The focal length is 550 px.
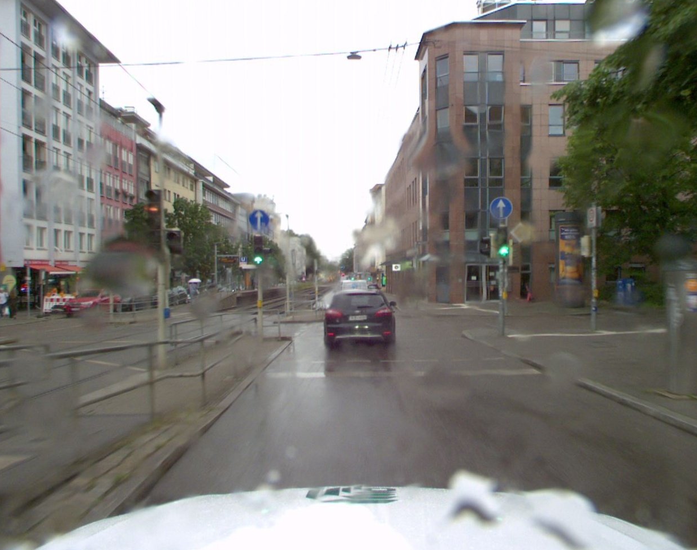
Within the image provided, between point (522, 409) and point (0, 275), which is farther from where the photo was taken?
point (0, 275)

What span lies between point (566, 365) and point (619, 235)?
22356 millimetres

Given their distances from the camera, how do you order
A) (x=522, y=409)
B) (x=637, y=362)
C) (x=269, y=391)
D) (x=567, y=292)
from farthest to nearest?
1. (x=567, y=292)
2. (x=637, y=362)
3. (x=269, y=391)
4. (x=522, y=409)

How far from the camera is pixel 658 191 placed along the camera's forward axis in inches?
1106

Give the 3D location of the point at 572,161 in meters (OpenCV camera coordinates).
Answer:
(11.04, -5.53, 27.21)

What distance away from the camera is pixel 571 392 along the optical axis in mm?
7562

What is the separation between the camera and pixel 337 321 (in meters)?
12.7

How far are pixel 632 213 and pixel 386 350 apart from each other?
67.7 ft

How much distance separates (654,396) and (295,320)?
18.4m

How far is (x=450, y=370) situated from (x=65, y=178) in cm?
4014

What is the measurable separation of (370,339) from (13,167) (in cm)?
3179

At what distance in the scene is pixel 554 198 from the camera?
34658mm

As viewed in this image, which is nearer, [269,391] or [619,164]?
[269,391]

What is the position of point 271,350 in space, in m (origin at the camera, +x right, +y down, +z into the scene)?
(-1.85, 1.80, 13.11)

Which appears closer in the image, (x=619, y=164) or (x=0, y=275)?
(x=619, y=164)

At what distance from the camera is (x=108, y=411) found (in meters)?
7.10

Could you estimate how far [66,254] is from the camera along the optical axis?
40994 millimetres

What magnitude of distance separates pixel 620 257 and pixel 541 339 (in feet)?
56.9

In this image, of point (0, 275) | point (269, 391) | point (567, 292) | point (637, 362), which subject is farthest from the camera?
point (0, 275)

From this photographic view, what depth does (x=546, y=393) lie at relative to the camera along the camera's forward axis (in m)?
7.52

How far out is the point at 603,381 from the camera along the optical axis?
784 centimetres

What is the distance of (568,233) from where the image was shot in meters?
27.4

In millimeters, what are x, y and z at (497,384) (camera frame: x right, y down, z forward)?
(2218, 1629, 8217)
